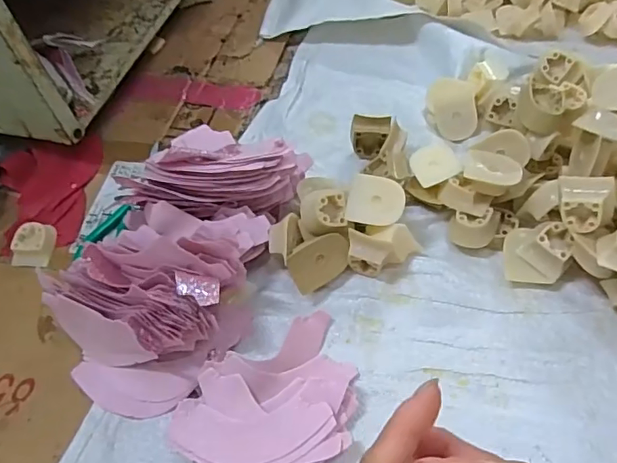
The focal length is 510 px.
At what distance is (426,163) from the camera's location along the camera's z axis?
1.599 feet

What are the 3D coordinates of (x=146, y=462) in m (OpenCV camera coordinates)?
(-0.120, 0.172, 0.382)

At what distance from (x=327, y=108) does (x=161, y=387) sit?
0.35 metres

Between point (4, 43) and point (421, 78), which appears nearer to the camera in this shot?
point (4, 43)

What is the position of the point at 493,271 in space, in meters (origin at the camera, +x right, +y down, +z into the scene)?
(0.165, 0.036, 0.443)

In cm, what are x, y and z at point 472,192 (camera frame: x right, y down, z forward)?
(14.7, -3.5, 44.8)

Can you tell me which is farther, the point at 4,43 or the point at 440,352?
the point at 4,43

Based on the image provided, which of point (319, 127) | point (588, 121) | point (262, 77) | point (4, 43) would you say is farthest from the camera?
point (262, 77)

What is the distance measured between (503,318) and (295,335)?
176mm

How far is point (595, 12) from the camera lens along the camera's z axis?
61.3 cm

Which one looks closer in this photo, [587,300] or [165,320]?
[165,320]

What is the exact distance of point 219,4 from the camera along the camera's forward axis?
740mm

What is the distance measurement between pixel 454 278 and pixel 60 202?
15.85 inches

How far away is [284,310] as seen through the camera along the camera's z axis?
450mm

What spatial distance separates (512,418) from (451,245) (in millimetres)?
160

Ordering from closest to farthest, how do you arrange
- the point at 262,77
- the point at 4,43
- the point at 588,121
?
the point at 588,121
the point at 4,43
the point at 262,77

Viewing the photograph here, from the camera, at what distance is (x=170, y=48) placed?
692 mm

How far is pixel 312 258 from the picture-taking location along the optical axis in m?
0.44

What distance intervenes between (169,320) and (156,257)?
0.06 metres

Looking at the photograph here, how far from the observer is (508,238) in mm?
441

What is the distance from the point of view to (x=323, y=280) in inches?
17.52

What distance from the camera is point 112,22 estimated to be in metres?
0.65

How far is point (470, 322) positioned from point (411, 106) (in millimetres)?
264
